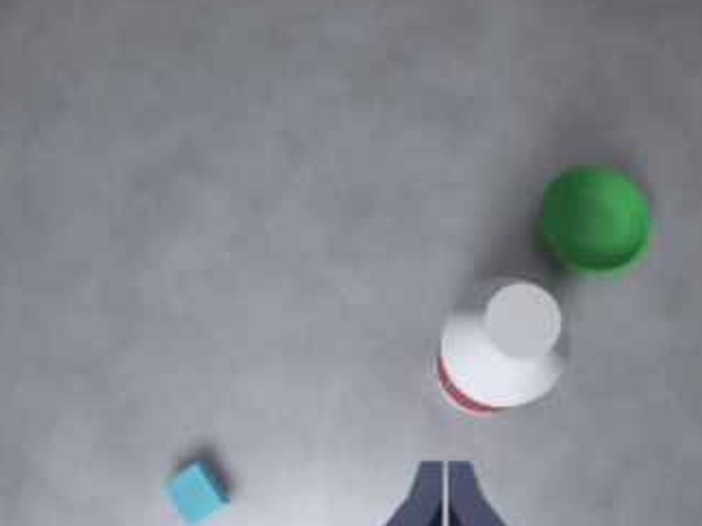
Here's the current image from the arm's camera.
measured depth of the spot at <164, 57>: 18.2 inches
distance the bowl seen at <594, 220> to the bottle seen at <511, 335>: 7.7 inches
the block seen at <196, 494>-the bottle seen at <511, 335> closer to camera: The bottle
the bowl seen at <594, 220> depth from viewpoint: 15.2 inches
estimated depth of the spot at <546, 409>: 14.1 inches
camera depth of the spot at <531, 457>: 13.8 inches
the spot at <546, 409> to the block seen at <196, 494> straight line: 8.7 inches
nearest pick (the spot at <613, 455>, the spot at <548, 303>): The spot at <548, 303>
